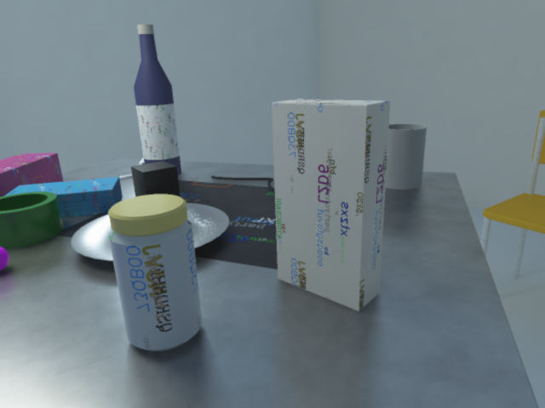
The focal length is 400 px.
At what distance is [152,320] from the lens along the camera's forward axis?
0.296 metres

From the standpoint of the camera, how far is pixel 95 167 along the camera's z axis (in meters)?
0.965

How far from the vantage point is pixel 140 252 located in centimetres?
27.8

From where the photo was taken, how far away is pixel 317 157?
33.8cm

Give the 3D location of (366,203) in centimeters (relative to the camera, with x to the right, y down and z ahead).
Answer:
(7.7, 0.0, 32.4)

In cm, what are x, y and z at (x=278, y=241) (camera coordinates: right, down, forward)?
(0.6, 3.8, 39.7)

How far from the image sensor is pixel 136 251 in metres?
0.278

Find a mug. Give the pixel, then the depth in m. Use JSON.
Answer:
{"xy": [405, 155], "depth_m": 0.680}

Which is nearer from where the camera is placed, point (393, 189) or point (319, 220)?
point (319, 220)

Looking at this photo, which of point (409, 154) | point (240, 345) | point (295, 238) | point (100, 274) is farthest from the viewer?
point (409, 154)

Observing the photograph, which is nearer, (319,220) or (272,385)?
(272,385)

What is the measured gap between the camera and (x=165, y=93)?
79.5cm

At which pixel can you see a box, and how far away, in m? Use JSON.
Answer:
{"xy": [330, 195], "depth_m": 0.339}

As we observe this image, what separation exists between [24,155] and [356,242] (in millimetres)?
745

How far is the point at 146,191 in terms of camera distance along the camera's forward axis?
0.650 m

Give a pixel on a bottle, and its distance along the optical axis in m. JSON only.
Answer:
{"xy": [155, 105], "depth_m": 0.789}

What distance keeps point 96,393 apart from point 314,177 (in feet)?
0.763

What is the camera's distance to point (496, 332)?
31.9 centimetres

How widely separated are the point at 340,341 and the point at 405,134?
453mm

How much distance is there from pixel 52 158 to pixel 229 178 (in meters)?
0.355
